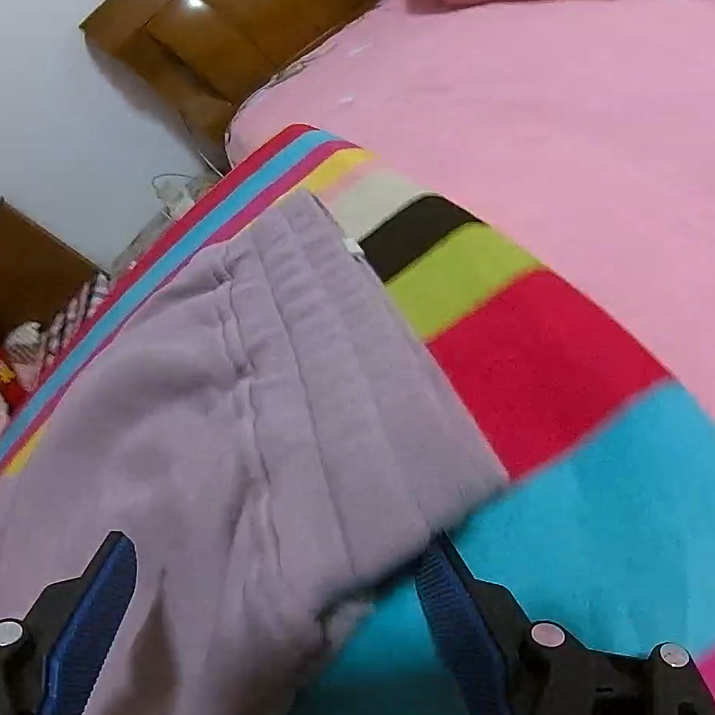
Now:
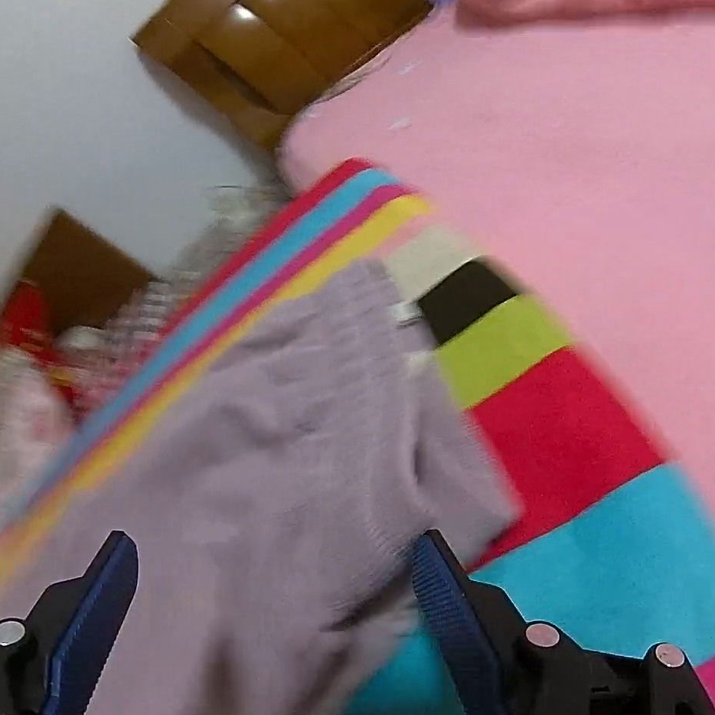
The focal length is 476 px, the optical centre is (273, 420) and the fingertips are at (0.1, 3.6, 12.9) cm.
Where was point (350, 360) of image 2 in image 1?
[291, 293]
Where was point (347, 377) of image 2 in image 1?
[289, 311]
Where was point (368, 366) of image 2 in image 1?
[315, 296]
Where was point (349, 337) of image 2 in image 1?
[290, 271]
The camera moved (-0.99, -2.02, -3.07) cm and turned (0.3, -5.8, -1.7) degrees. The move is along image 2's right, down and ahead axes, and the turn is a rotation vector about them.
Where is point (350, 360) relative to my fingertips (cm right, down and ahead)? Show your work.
Match in image 1: (291, 293)
Lens distortion: small
With the camera's turn undone = (291, 293) rotated by (-0.3, 5.8, 1.7) degrees = (343, 296)
Disparity in y = 296 − 360 = -64 px
Pixels from centre = 296 − 420 = -124 px
Depth = (focal length × move down − pixels from centre × move ahead) / disparity = (476 × (-2.02) − (-124) × (-3.07)) / (-64) = (-961.52 − 380.68) / (-64) = -1342.2 / (-64) = 21.0 cm
Right of the camera = (x − centre x) × depth / focal length = (350 − 273) × 21.0 / 476 = 3.4 cm
Down from the camera = (y − centre y) × depth / focal length = (360 − 420) × 21.0 / 476 = -2.6 cm
From the fingertips = (right, down, depth) − fingertips = (3.4, -2.6, 21.0) − (0.1, 3.6, 12.9) = (3.3, -6.2, 8.1) cm
Between the fingers? no
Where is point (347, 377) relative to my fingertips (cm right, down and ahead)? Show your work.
Match in image 1: (289, 311)
Lens distortion: small
With the camera's turn undone = (289, 311) rotated by (-0.3, 5.8, 1.7) degrees = (341, 314)
Disparity in y = 314 − 377 = -63 px
Pixels from centre = 314 − 420 = -106 px
Depth = (focal length × move down − pixels from centre × move ahead) / disparity = (476 × (-2.02) − (-106) × (-3.07)) / (-63) = (-961.52 − 325.42) / (-63) = -1286.94 / (-63) = 20.4 cm
Right of the camera = (x − centre x) × depth / focal length = (347 − 273) × 20.4 / 476 = 3.2 cm
Down from the camera = (y − centre y) × depth / focal length = (377 − 420) × 20.4 / 476 = -1.8 cm
From the fingertips = (right, down, depth) − fingertips = (3.2, -1.8, 20.4) − (0.1, 3.6, 12.9) = (3.1, -5.4, 7.5) cm
Between the fingers? no
